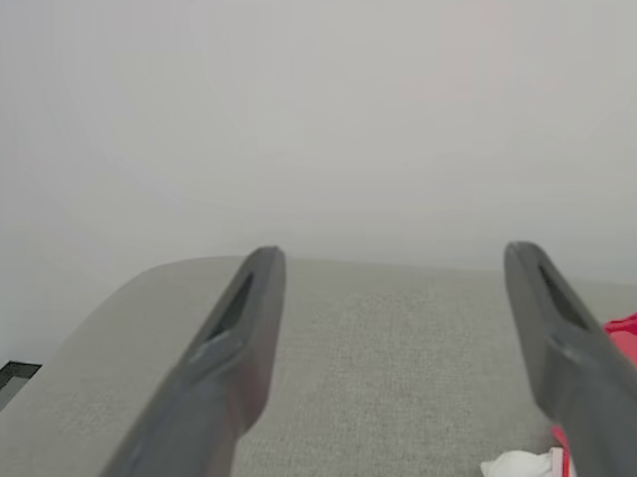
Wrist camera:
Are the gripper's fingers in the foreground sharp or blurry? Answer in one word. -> Blurry
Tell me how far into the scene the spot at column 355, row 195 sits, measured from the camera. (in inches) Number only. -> 24.4
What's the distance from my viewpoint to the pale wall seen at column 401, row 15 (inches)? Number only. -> 20.0
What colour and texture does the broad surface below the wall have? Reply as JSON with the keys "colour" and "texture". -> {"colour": "grey", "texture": "fabric-like"}
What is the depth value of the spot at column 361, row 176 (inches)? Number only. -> 23.9
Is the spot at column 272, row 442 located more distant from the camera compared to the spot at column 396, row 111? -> No
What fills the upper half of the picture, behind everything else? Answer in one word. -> Wall
